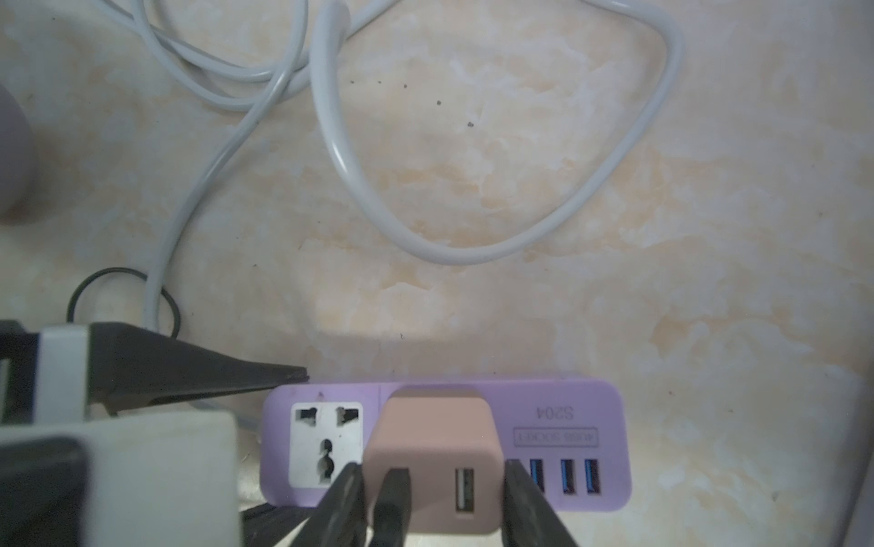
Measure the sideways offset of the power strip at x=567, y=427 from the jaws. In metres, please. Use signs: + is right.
+0.051
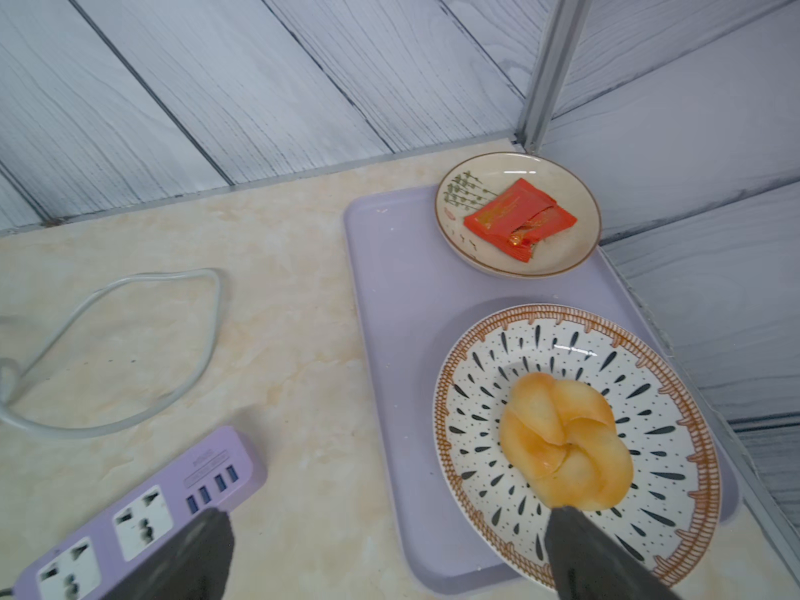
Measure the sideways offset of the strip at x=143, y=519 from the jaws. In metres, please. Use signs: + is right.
-0.172
